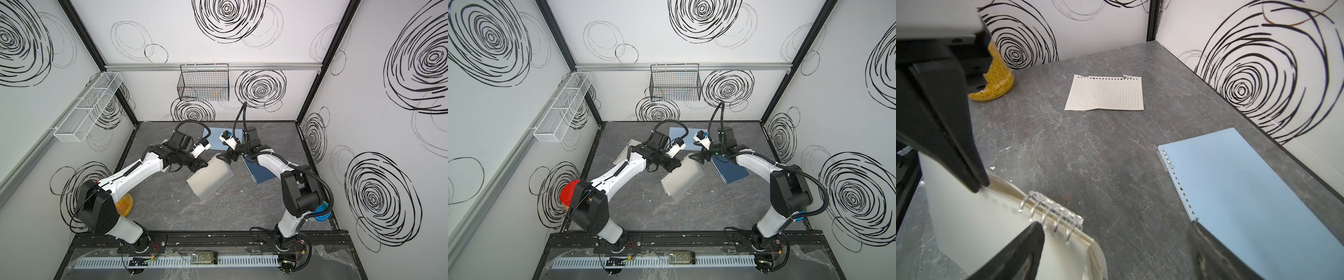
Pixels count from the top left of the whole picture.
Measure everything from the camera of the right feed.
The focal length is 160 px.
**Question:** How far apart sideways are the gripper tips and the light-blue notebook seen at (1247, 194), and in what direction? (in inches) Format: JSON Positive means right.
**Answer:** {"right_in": 8.8}

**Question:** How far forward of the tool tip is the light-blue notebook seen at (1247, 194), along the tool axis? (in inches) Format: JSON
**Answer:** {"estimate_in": 5.4}

